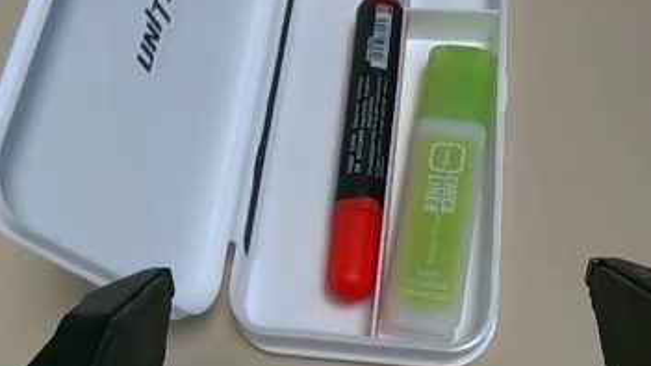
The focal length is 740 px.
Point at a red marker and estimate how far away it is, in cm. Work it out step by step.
Location: (355, 246)
Endpoints: (341, 144), (387, 149)
Size in pixels = √((387 − 341)² + (149 − 144)²) = 46 px
Actual size ≈ 1.6 cm
Depth = focal length × actual size / size in pixels = 740 × 1.6 / 46 = 25.7 cm
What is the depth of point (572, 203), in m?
0.259
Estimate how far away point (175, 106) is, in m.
0.241
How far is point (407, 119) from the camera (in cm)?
27.7
